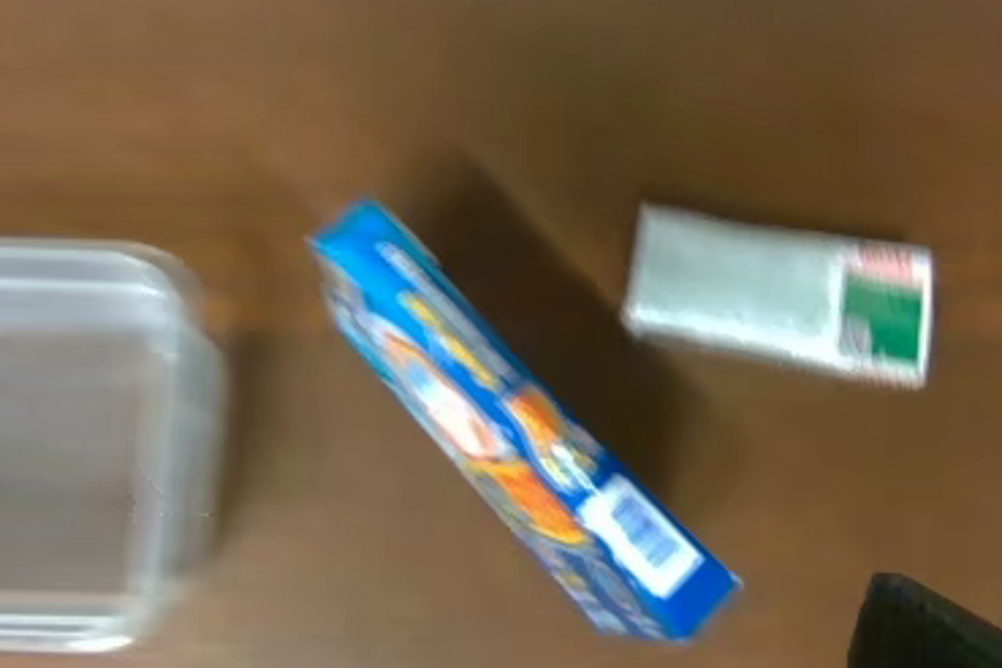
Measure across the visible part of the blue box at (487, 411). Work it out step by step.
Physical span ≈ 16.8 cm
Opposite edges: (320, 234), (694, 631)
Apparent span = √((694 - 320)² + (631 - 234)²) = 545 px
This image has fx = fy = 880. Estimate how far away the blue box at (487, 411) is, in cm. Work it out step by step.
Depth = focal length × physical span / apparent span = 880 × 16.8 / 545 = 27.1 cm
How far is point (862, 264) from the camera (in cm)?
35.6
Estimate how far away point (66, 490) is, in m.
0.377
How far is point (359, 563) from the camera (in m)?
0.363
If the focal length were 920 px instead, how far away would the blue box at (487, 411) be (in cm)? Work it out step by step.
Depth = focal length × physical span / apparent span = 920 × 16.8 / 545 = 28.4 cm
